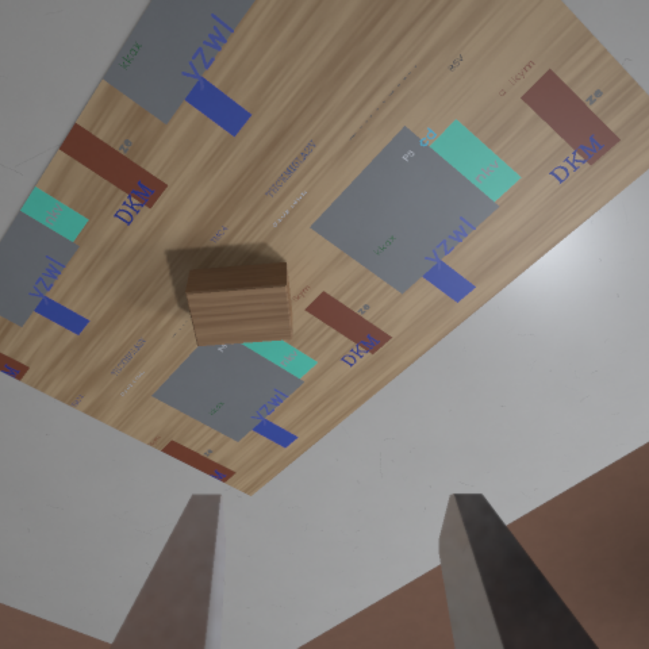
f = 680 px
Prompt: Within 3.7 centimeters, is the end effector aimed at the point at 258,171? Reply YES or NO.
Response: NO

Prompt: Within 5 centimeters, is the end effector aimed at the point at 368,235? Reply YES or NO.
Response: NO

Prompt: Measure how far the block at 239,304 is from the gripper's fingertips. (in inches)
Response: 11.9 inches.

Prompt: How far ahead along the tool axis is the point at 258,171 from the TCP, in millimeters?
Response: 290 millimeters ahead.

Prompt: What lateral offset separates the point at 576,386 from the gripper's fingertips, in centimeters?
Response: About 20.6 centimeters right, I think.

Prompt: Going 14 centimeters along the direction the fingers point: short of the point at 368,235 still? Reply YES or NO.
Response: YES

